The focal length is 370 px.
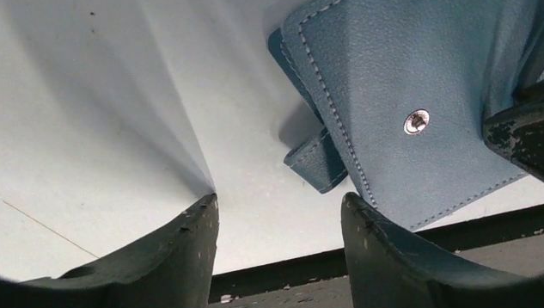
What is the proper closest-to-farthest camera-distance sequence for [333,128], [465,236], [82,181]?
[333,128]
[82,181]
[465,236]

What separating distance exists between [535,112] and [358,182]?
0.175 ft

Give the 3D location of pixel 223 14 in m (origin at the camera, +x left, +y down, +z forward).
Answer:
(0.014, -0.040, 0.106)

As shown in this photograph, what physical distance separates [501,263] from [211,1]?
0.201 m

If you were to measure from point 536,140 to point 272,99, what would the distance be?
79 mm

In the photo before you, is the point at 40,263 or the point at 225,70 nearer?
the point at 225,70

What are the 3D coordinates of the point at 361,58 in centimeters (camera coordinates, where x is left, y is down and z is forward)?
(-2.4, -2.5, 9.7)

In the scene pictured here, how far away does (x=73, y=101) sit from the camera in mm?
118

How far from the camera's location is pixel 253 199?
0.153 metres

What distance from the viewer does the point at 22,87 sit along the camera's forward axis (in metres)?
0.114

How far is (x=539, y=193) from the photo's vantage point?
0.170 metres

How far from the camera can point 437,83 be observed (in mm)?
107

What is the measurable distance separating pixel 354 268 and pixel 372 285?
0.023 metres

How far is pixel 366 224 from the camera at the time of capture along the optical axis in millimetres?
108

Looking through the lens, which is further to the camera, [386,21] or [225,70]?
[225,70]

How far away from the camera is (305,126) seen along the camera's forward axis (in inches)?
5.23

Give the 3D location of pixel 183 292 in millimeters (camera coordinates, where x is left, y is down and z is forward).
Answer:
(23, 36, 95)

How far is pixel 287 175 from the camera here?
14.7cm

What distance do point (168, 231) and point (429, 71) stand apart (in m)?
0.086

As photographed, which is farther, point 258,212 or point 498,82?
point 258,212

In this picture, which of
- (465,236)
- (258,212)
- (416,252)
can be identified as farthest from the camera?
(465,236)

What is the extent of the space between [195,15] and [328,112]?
1.84 inches

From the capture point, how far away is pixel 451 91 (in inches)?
4.32
